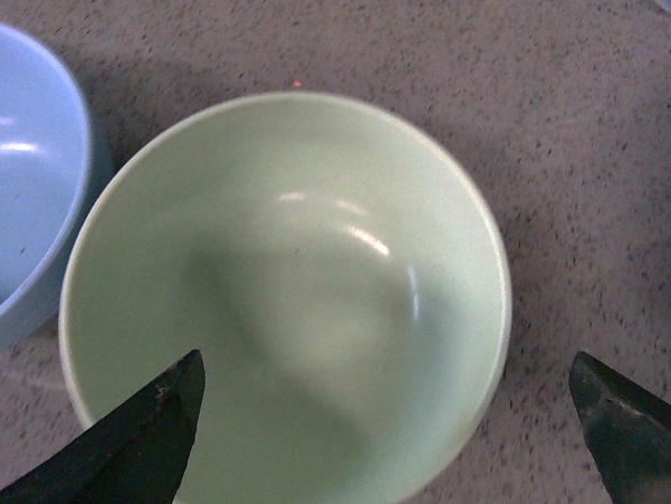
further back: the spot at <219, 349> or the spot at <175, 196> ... spot at <219, 349>
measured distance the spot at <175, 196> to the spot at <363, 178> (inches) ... 2.7
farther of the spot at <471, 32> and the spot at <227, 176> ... spot at <471, 32>
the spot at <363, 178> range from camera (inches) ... 6.6
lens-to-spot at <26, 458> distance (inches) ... 6.7
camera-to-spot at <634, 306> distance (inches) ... 7.1
